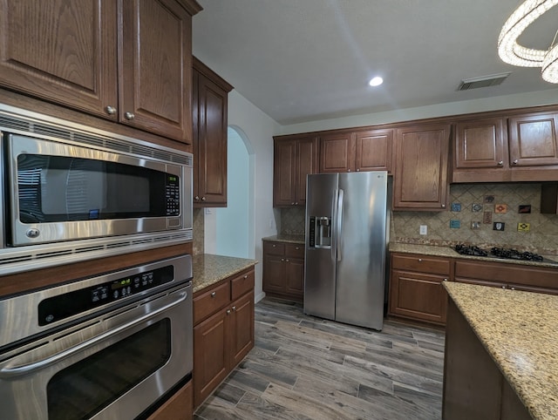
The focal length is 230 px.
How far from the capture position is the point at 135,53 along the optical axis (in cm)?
104

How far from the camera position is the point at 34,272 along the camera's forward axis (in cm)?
75

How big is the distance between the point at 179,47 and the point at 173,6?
0.20m

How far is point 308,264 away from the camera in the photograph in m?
2.99

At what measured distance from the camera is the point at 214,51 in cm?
201

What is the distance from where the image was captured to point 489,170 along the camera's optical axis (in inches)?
103

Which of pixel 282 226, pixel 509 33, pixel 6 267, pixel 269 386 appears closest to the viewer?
pixel 6 267

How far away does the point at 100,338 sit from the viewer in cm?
91

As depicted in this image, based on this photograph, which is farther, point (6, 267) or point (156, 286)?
point (156, 286)

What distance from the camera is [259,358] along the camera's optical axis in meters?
2.17

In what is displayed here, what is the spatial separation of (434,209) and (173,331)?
3.01 meters

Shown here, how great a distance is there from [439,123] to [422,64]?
3.12ft

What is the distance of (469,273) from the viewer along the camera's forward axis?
252cm

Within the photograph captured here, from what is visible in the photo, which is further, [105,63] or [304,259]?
[304,259]

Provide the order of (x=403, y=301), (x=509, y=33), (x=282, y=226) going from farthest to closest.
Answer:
1. (x=282, y=226)
2. (x=403, y=301)
3. (x=509, y=33)

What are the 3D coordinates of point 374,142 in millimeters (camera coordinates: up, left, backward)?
(888, -1255, -3055)

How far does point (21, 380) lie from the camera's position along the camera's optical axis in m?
0.71

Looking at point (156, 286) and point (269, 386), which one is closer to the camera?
point (156, 286)

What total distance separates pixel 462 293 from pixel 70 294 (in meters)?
1.85

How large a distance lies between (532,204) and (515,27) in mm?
2625

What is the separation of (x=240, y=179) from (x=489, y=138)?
3060 mm

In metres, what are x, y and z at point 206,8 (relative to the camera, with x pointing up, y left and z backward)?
(1.34, 0.48, -1.55)

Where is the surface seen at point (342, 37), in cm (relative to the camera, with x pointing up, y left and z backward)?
(133, -49, -179)
